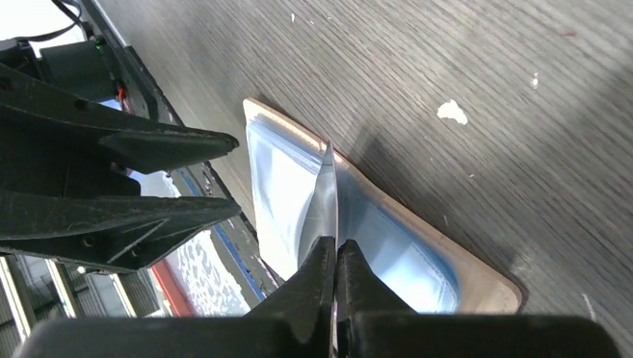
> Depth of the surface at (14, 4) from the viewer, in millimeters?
652 mm.
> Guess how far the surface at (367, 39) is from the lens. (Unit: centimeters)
13.8 cm.
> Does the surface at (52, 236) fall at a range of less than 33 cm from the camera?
Yes.
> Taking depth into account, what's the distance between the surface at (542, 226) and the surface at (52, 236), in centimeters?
20.4 cm.
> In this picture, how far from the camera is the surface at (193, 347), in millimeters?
32 mm.
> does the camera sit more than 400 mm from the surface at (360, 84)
No.
